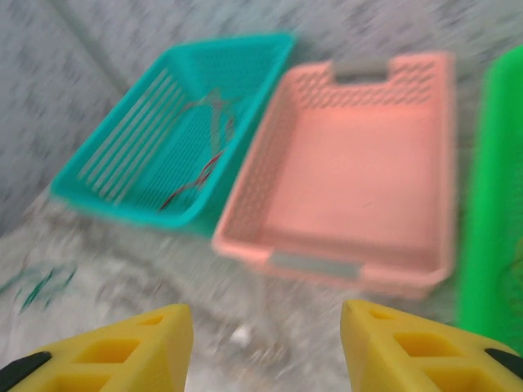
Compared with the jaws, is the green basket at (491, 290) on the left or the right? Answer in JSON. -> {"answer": "right"}
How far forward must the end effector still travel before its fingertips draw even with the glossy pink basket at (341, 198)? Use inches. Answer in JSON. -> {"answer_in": 11.4}
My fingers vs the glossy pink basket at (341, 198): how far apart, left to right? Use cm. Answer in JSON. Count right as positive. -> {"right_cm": 9.9}
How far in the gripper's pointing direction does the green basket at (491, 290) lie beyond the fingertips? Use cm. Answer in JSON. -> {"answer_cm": 10.8}
